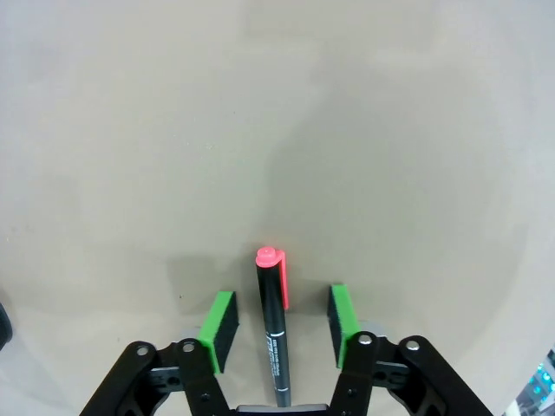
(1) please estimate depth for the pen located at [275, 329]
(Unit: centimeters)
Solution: 15.2 cm
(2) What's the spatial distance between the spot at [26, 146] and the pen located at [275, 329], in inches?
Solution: 6.2 in
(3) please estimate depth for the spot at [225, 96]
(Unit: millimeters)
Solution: 116 mm
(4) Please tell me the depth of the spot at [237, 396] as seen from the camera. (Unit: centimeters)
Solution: 19.3 cm
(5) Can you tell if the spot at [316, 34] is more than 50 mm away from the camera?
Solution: yes
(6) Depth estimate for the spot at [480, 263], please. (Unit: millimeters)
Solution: 156 mm
